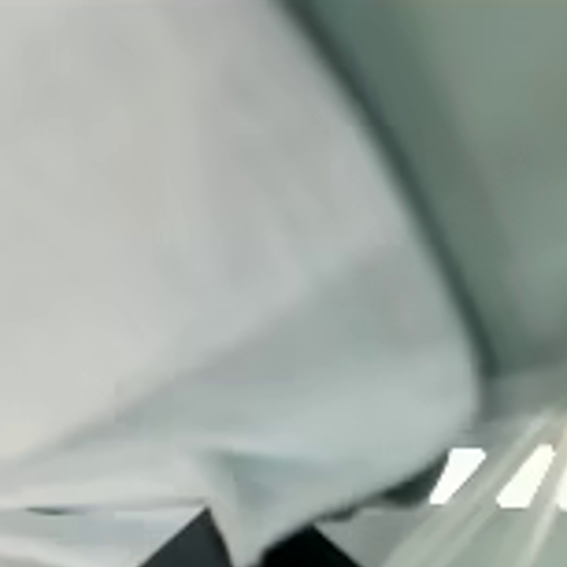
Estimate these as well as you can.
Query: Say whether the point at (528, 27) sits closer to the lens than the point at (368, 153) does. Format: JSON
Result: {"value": true}
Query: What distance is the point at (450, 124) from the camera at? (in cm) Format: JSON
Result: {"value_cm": 13.1}
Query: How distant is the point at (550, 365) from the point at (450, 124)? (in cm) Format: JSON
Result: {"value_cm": 4.4}
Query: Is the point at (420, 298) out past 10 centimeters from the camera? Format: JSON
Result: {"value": true}
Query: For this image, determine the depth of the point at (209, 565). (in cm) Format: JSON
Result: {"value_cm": 14.5}
